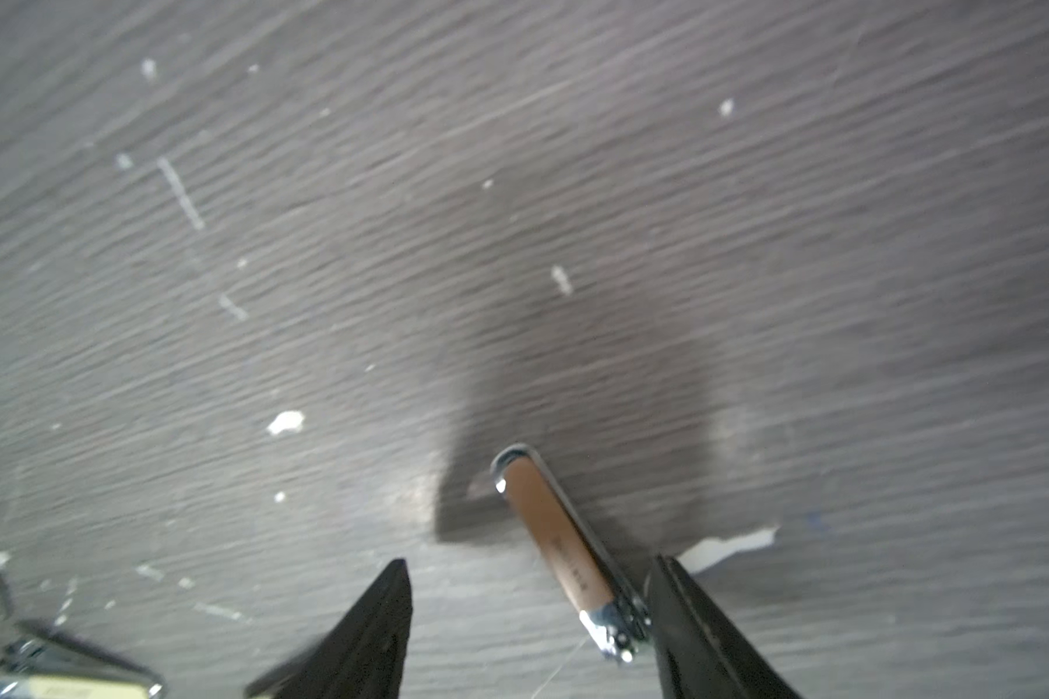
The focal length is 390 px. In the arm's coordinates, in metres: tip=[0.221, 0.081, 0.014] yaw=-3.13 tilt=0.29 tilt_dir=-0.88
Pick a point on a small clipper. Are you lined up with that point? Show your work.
Small clipper: pixel (608, 603)
Where the gripper would land: (549, 571)
Error right in the image ≈ 0.014 m
Error up in the image ≈ -0.006 m
Image right, in the arm's axes = (cos(yaw), sin(yaw)) = (cos(-3.13), sin(-3.13)) = (-1.000, -0.012)
Image up, in the arm's axes = (-sin(yaw), cos(yaw)) = (0.012, -1.000)
Move = error right × image right + error up × image up = 0.014 × (-1.000, -0.012) + (-0.006) × (0.012, -1.000) = (-0.014, 0.006) m
New position = tip + move = (0.221, 0.081) + (-0.014, 0.006) = (0.207, 0.087) m
Distance to move = √((-0.014)² + 0.006²) = 0.015 m
Lined up (within 0.02 m)? 0.015 < 0.02, so yes
